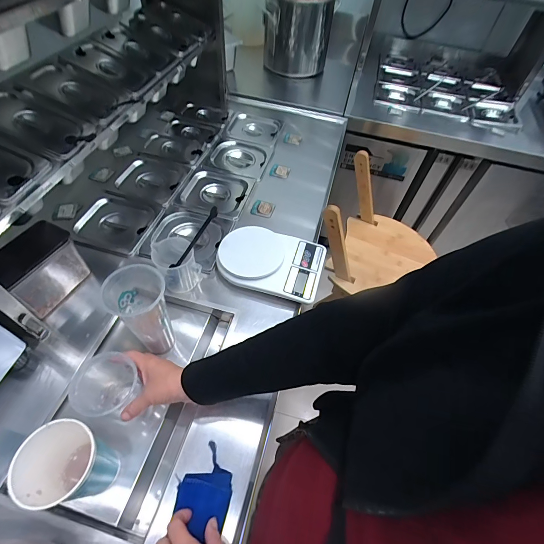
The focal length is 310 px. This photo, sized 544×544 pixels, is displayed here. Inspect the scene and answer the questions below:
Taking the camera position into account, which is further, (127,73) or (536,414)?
(127,73)

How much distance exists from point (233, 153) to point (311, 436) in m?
0.750

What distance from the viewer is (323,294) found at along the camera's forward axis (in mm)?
1485

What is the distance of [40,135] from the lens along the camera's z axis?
1.712 feet

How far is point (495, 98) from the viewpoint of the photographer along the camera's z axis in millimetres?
1174

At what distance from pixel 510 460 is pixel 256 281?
505 mm

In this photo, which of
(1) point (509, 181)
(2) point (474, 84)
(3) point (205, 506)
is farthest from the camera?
(2) point (474, 84)

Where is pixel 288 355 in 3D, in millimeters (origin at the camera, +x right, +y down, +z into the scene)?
(20, 101, 384)

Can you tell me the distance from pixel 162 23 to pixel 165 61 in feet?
0.537

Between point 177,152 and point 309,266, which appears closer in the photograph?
point 309,266

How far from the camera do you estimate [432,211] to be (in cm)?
126.5

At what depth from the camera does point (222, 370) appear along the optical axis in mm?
412

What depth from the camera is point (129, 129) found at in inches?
33.83

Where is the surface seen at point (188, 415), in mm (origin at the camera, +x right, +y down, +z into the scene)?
(-143, 245, 536)

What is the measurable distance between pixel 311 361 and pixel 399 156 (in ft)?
3.311

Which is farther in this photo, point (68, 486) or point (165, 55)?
point (165, 55)

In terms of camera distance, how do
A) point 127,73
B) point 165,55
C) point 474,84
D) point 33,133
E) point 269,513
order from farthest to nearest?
1. point 474,84
2. point 165,55
3. point 127,73
4. point 33,133
5. point 269,513

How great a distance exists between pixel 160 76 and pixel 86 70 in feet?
0.500

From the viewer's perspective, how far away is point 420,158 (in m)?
1.119

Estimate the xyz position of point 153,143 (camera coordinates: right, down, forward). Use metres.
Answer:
(-0.317, -0.347, 0.839)

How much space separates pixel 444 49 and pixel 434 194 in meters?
0.730

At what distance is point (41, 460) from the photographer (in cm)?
37.8

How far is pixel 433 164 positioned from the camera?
1132 millimetres
